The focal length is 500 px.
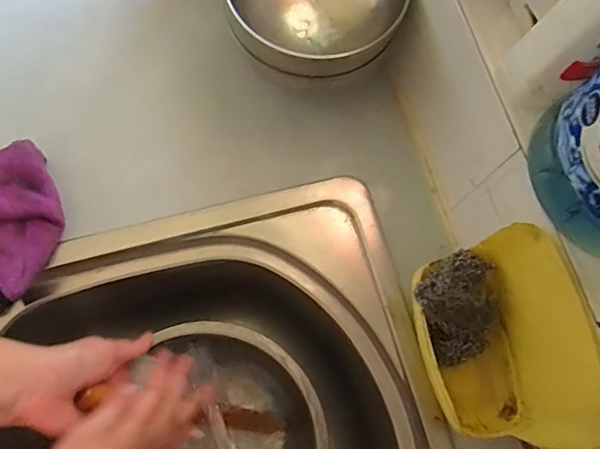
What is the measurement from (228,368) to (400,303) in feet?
0.798

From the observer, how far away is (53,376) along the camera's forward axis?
0.386 meters

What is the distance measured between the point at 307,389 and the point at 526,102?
0.348m

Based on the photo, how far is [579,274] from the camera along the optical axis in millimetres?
346

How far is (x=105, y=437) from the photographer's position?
15.26 inches

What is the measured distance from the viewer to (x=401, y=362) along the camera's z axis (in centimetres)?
47.0

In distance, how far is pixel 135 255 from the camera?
0.486 metres

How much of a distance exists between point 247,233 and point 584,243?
28.4 centimetres

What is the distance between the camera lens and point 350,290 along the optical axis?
0.488 metres

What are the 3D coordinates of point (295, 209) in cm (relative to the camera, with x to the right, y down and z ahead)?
(-0.6, -1.5, 49.8)

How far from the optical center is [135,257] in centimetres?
48.6

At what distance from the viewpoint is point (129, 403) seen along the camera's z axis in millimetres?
415

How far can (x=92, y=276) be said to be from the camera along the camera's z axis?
48.1 cm

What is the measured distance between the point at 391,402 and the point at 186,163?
0.320 m

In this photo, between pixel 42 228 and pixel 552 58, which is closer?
pixel 552 58

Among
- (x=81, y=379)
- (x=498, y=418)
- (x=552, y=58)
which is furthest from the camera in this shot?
(x=498, y=418)

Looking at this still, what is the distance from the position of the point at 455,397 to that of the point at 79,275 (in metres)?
0.375

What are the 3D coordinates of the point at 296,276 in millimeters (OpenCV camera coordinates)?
(-5, 52, 497)

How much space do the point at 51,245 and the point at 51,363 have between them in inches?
4.86

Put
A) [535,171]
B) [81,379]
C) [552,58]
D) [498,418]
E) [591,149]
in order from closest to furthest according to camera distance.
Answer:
1. [591,149]
2. [552,58]
3. [535,171]
4. [81,379]
5. [498,418]

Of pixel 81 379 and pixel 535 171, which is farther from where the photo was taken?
pixel 81 379

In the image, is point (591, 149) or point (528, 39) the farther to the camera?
point (528, 39)

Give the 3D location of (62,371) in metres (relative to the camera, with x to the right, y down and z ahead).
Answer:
(-0.192, 0.119, 0.392)
